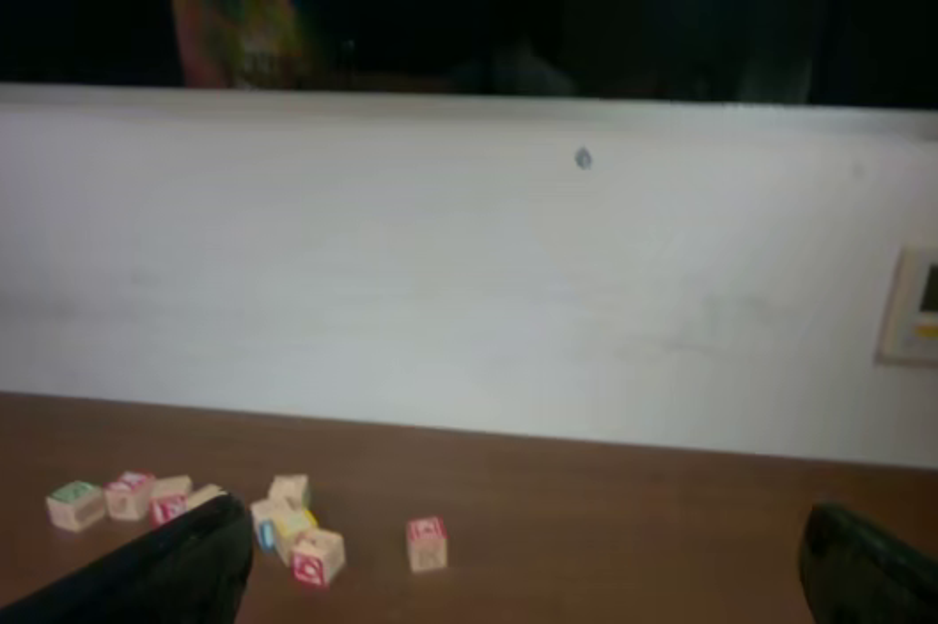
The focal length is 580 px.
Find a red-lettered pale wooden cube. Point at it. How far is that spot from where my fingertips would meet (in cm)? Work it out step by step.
Where the fingertips would meet: pixel (522, 528), depth ≈ 9.5 cm
Red-lettered pale wooden cube: pixel (428, 543), depth ≈ 48.3 cm
Ahead = object depth − fingertip depth = 48.3 − 9.5 = 38.8 cm
Right of the fingertips ≈ -8.0 cm
Down from the fingertips ≈ 15.6 cm
Straight-line distance = √(ahead² + right² + down²) = √(38.8² + (-8.0)² + 15.6²) = 42.6 cm
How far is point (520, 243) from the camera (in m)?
0.639
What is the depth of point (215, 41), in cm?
60.1
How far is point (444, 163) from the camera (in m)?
0.618
